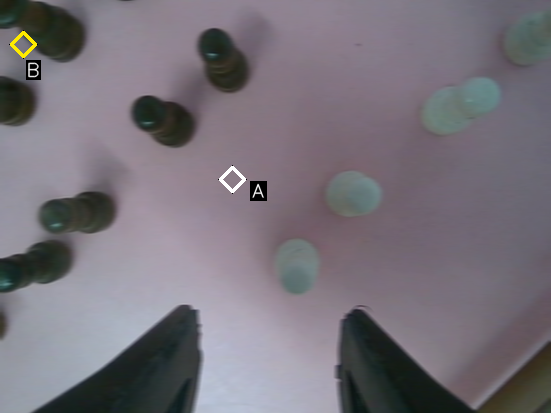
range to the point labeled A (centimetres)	13.2
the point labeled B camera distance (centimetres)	13.1
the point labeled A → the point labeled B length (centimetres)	9.4
